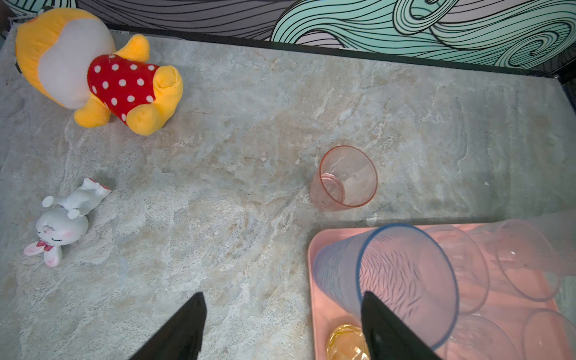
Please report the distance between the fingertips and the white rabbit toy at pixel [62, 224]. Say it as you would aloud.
Eleven inches
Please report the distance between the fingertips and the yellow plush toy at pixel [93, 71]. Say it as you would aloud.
Thirteen inches
